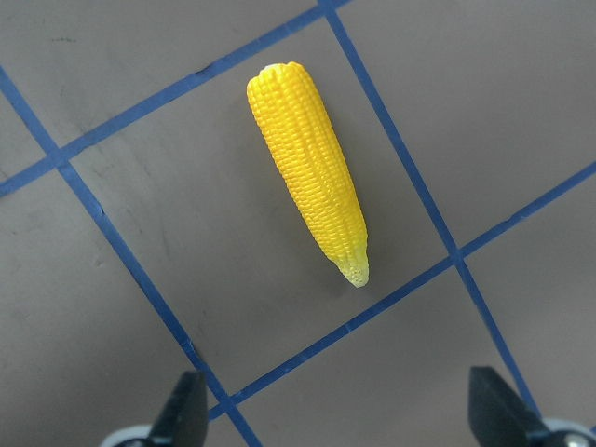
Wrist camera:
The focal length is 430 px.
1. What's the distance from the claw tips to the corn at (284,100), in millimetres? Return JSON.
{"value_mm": 205}
